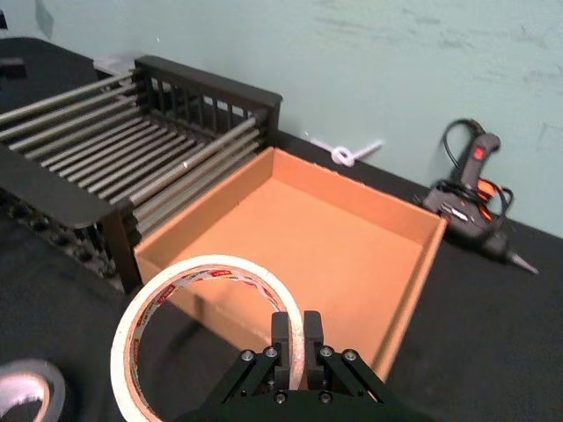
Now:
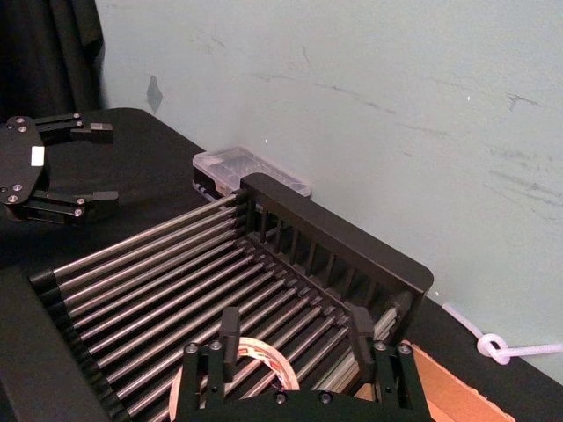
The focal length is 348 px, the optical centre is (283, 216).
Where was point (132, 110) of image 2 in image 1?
[24, 39]
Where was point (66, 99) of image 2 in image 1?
out of view
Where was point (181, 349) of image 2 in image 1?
[105, 180]
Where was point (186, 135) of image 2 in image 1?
[86, 55]
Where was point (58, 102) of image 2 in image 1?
out of view
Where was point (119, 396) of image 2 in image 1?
hidden
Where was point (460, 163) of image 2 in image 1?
[296, 17]
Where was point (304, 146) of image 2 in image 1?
[189, 35]
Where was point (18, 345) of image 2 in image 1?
out of view
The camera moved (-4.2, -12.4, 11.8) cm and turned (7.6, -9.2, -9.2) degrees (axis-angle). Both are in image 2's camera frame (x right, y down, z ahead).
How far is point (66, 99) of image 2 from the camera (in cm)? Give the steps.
In image 1: out of view, so can't triangulate
Depth ≈ 80.1 cm
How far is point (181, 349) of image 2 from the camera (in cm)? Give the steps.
In image 1: (105, 180)
Lens distortion: small
Without the rotation = (105, 180) rotated by (-7.6, 9.2, 9.2) degrees = (176, 205)
Parallax in y = 205 − 349 = -144 px
Pixels from centre = 205 − 216 = -11 px
Depth = (focal length × move down − pixels from centre × move ahead) ÷ parallax = (348 × (-12.4) − (-11) × 11.8) ÷ (-144) = (-4315.2 − (-129.8)) ÷ (-144) = -4185.4 ÷ (-144) = 29.1 cm
